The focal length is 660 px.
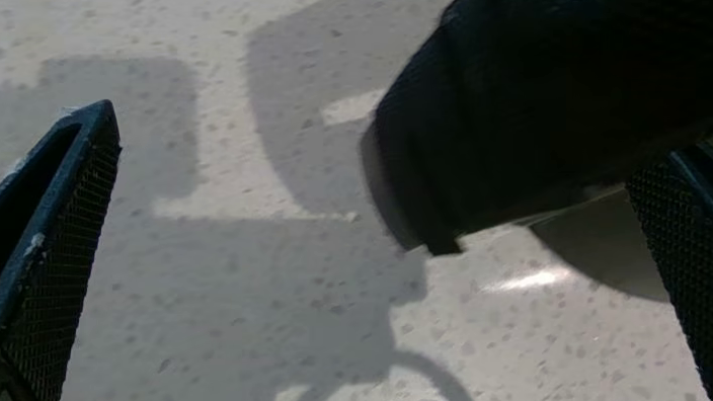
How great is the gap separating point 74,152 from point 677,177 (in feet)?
0.32

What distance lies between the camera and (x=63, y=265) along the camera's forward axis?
97mm

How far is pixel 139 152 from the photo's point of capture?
231 millimetres

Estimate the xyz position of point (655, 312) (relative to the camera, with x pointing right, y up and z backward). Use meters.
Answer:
(0.104, -0.039, -0.242)

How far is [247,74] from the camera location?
241mm

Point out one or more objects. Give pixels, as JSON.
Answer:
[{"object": "textured handle", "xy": [591, 70]}]

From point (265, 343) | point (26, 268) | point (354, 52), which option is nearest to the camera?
point (26, 268)

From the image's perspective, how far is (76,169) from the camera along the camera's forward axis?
10.4 centimetres

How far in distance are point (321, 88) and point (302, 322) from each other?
0.280 ft

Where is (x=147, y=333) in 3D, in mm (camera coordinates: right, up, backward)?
(-71, -45, -220)

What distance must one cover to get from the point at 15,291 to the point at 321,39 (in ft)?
0.60

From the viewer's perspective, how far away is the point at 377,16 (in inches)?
9.86

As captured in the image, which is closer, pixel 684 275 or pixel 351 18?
pixel 684 275

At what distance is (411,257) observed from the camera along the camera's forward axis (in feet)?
0.77

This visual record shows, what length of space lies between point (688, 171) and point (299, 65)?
0.16 metres

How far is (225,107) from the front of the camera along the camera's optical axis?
0.780 ft

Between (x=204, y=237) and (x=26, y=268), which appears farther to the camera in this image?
(x=204, y=237)

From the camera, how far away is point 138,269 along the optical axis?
0.734ft
